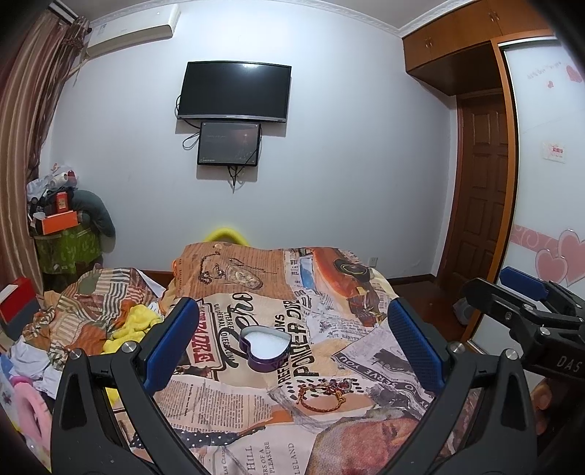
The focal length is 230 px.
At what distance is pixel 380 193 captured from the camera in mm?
1725

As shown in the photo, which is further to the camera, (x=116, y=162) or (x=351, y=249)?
(x=351, y=249)

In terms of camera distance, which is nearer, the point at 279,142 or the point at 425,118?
the point at 279,142

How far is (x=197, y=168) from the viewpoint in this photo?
1371 millimetres

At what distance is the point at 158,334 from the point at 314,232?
5.338ft

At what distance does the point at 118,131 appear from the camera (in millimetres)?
1135

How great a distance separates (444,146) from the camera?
1765mm

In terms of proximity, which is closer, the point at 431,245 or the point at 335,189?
the point at 335,189

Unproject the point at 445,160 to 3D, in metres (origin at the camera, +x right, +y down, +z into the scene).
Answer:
(1.541, -0.758, 1.808)

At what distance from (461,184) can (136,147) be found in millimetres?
2791

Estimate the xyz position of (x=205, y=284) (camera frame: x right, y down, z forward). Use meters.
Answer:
(-0.265, 0.147, 0.631)

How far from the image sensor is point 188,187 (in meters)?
1.389

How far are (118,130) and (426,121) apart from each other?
2.611m

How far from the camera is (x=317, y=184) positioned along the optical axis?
1588mm

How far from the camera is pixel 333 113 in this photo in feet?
4.816

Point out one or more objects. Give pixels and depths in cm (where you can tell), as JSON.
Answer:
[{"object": "wardrobe", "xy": [541, 183]}, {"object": "newspaper-print bed cover", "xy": [366, 351], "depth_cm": 40.6}, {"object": "red box", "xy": [17, 303]}, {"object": "purple heart-shaped tin", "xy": [265, 347], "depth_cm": 38.1}, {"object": "yellow cloth", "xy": [135, 325], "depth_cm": 45.5}]

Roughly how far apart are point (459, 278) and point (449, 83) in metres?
1.890

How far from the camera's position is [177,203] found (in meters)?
1.397
